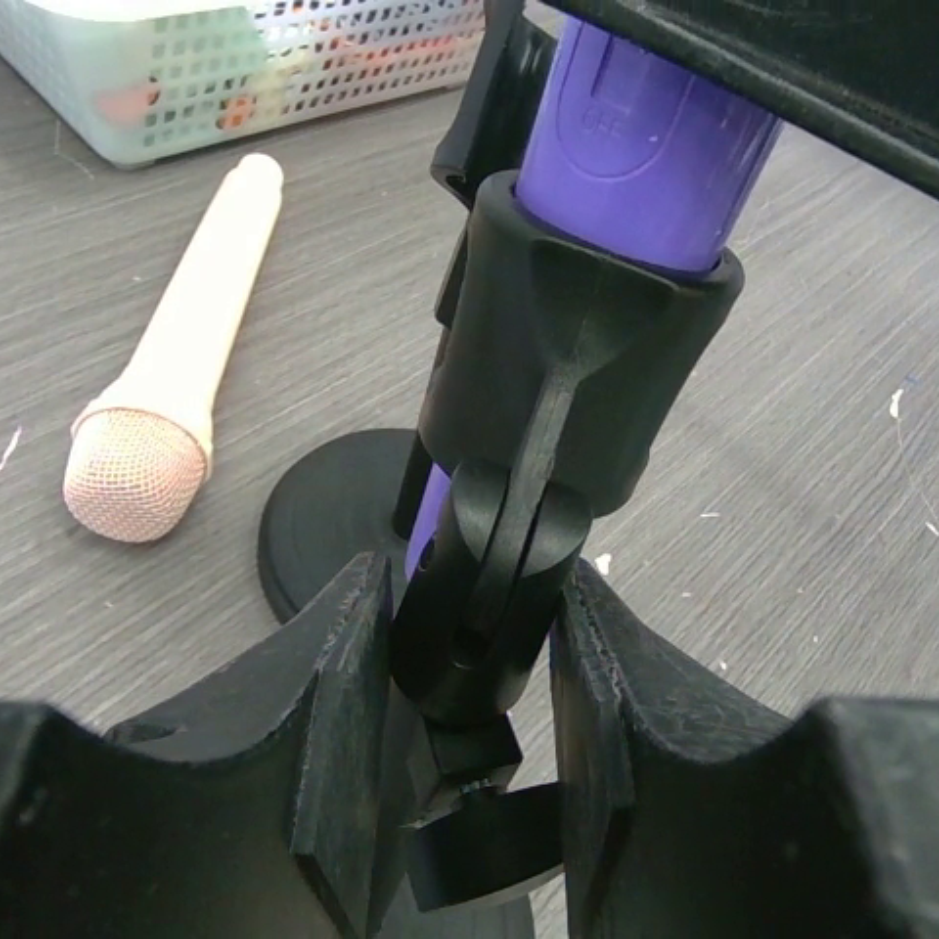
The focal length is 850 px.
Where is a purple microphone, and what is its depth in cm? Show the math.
Pixel: (650, 145)
Endpoints: (539, 110), (740, 206)
Apparent size = √((740 - 539)² + (206 - 110)²) = 223 px
Physical size ≈ 3.0 cm
Depth = focal length · physical size / apparent size = 850 · 3.0 / 223 = 11.4 cm
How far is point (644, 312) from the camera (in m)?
0.117
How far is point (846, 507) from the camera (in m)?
0.416
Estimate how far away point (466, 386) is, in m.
0.131
